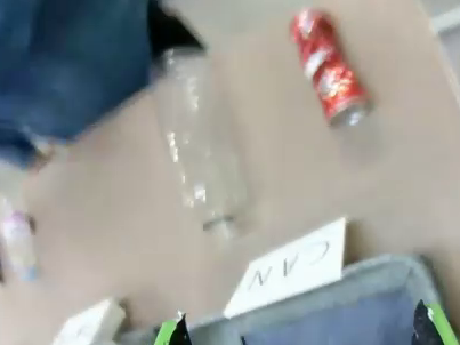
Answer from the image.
**How far should the jaws open to grab the red can at (x=328, y=67)?
A) 10.1 cm B) 4.8 cm C) 21.3 cm D) 44.9 cm**
B

**Where along the depth axis is the red can at (x=328, y=67), counting from the camera?
A) 117.6 cm B) 43.3 cm C) 71.4 cm**
B

